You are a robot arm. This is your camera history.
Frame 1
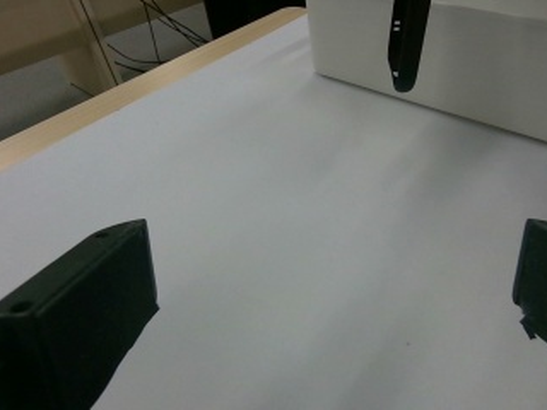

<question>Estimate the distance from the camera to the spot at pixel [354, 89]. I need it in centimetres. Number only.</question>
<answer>38.8</answer>
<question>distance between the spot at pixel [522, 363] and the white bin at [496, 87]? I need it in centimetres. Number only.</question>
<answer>21.5</answer>
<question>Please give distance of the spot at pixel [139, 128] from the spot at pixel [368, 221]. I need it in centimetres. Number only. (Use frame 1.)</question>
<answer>24.3</answer>
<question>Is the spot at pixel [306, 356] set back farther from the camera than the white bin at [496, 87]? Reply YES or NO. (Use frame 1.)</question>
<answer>NO</answer>
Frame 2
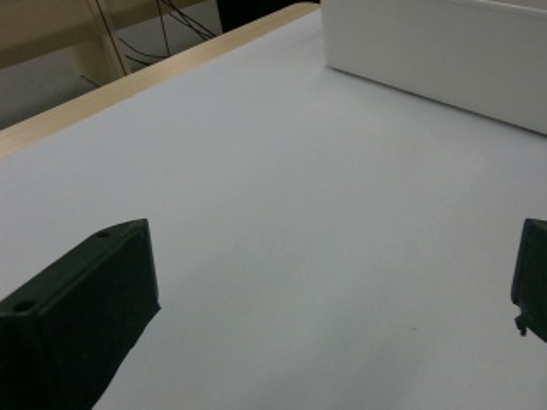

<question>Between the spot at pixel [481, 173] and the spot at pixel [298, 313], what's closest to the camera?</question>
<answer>spot at pixel [298, 313]</answer>
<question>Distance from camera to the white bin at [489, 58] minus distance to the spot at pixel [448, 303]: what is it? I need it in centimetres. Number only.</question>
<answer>8.3</answer>
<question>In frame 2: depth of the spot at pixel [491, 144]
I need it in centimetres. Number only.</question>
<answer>29.8</answer>
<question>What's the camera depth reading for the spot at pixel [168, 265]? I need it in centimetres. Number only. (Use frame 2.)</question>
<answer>24.1</answer>
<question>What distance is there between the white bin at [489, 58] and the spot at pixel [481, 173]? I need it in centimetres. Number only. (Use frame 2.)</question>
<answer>9.6</answer>
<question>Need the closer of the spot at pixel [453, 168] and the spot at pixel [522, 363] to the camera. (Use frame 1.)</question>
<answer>spot at pixel [522, 363]</answer>
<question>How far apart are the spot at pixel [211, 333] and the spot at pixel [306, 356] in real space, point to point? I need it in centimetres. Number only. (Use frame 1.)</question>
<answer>5.5</answer>
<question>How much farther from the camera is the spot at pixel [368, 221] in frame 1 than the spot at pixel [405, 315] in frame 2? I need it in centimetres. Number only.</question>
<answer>5.6</answer>
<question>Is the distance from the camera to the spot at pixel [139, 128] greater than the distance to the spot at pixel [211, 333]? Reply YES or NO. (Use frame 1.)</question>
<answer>YES</answer>
